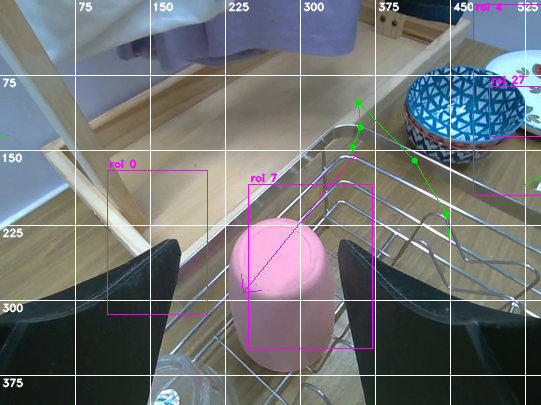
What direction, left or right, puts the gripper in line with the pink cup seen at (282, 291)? right
